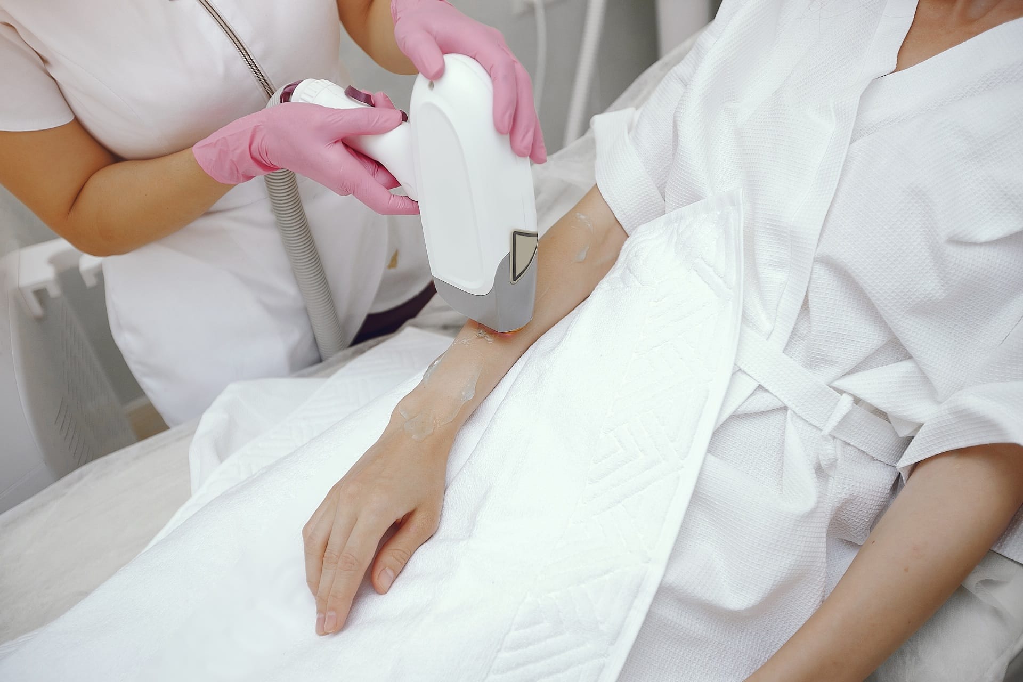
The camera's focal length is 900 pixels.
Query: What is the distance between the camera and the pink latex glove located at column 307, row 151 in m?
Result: 0.675
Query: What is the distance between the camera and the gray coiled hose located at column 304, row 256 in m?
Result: 0.885
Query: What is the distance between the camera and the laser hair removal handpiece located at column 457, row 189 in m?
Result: 0.579
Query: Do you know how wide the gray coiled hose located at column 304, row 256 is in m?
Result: 0.029
